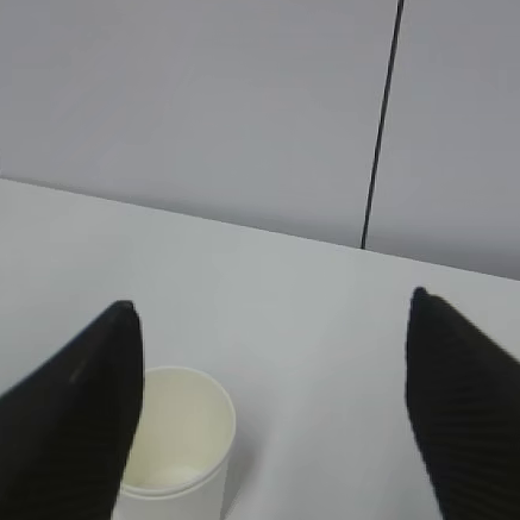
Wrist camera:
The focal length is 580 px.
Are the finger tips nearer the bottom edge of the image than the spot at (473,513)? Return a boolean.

False.

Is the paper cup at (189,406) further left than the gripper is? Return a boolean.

True

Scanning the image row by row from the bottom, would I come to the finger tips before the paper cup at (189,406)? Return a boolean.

False.

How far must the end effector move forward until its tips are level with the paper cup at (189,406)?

The paper cup at (189,406) is 18.1 cm ahead.

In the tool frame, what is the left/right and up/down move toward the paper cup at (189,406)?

Move the gripper 5.0 cm left and 18.5 cm down.

